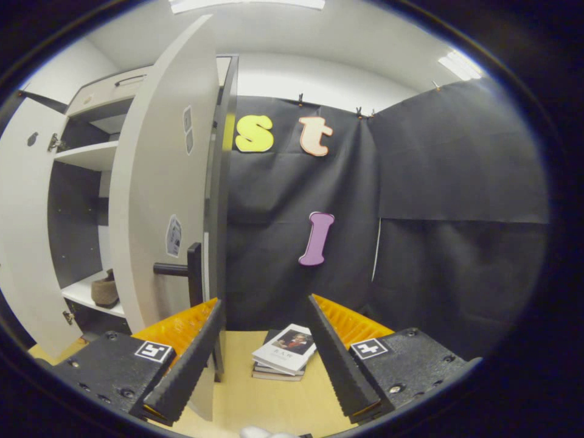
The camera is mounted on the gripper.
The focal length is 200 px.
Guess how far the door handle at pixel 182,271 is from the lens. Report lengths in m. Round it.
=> 0.11 m
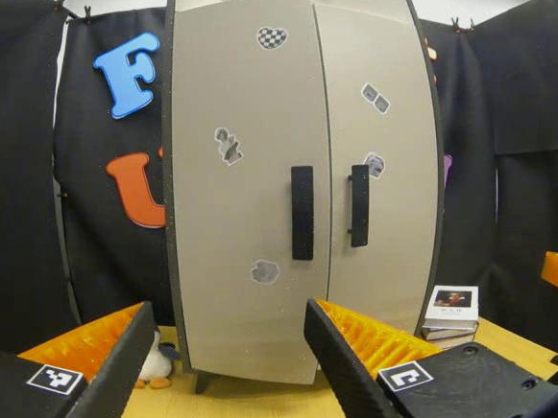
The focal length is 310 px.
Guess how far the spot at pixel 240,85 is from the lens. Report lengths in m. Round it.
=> 0.43 m
